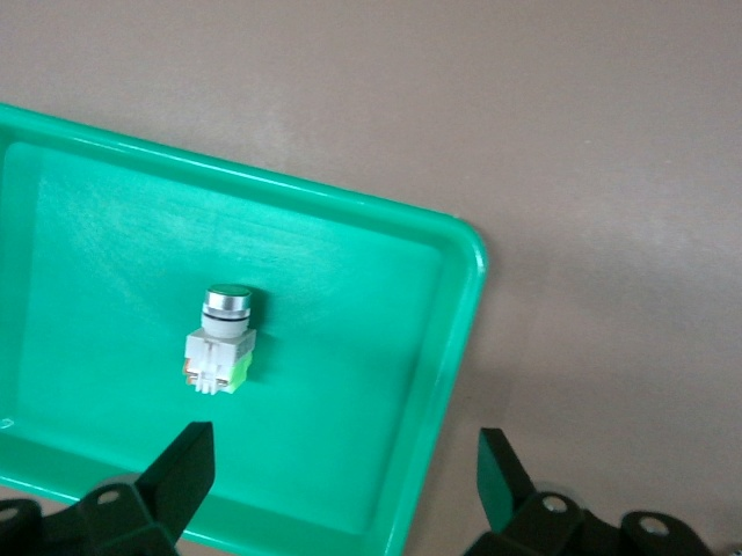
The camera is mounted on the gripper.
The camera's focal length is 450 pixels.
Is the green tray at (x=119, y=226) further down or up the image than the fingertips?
up

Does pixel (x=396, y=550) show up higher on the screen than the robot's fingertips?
no

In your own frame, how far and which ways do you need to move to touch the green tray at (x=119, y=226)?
left by 15.6 cm, up by 8.8 cm, forward by 13.4 cm

